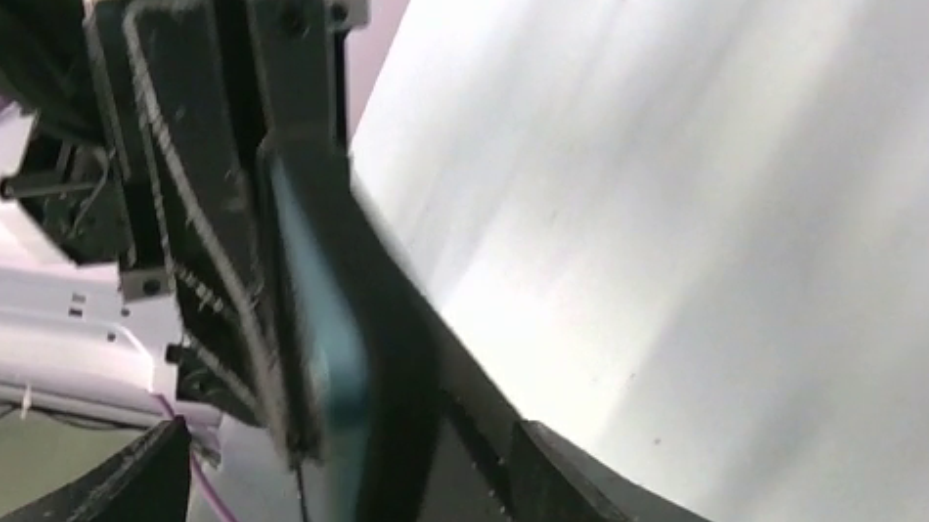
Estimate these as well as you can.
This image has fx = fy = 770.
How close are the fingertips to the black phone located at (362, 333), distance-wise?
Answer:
1.6 inches
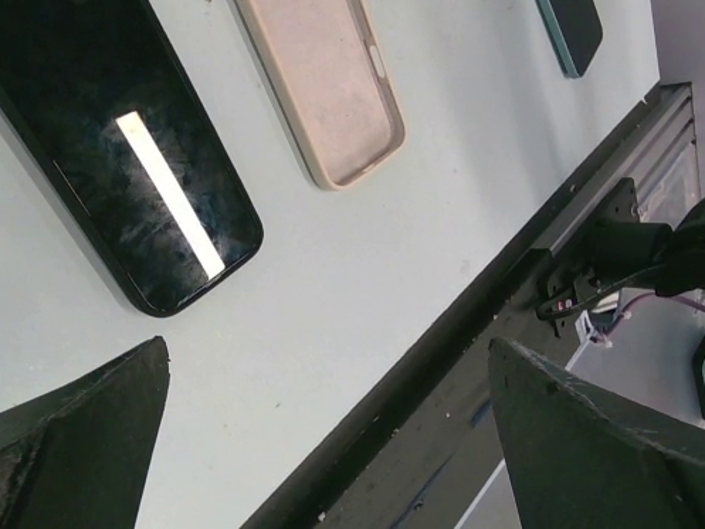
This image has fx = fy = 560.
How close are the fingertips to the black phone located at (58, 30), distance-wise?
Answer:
6.8 inches
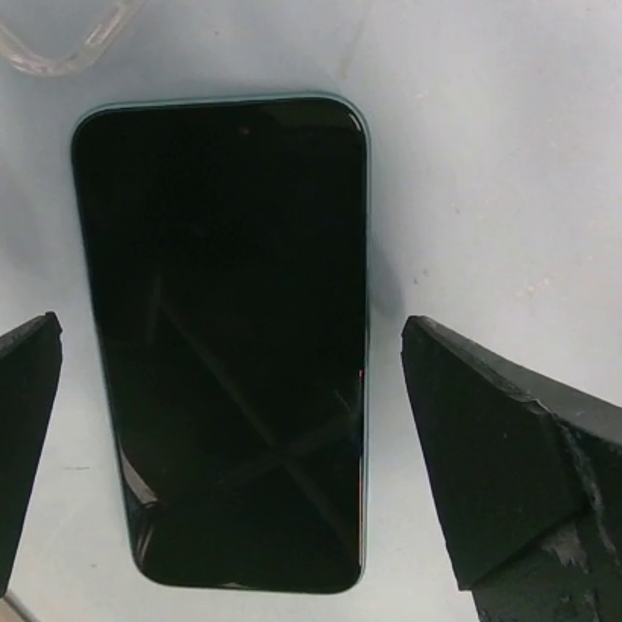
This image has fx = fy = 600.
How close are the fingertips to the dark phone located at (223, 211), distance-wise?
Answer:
1.2 inches
